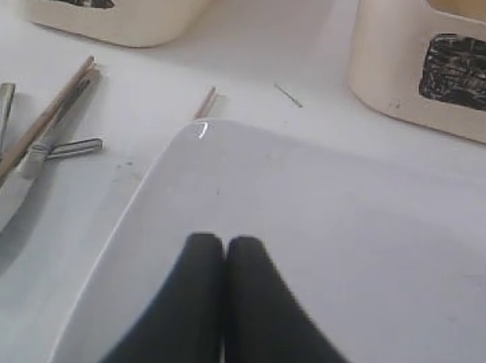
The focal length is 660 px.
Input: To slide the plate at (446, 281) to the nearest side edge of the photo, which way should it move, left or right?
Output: right
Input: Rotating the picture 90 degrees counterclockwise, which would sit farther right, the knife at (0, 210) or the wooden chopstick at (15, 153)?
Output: the knife
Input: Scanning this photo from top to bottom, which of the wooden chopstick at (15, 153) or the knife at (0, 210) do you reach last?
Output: the knife
